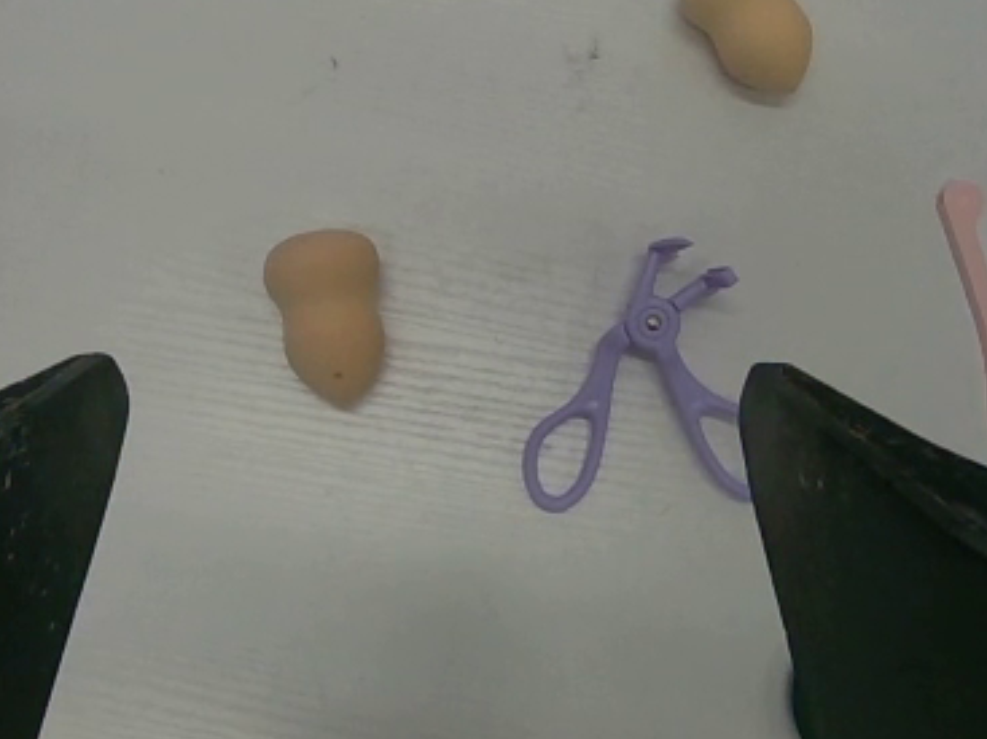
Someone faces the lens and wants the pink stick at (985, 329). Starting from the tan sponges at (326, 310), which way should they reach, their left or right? left
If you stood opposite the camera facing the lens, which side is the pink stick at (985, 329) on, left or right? left
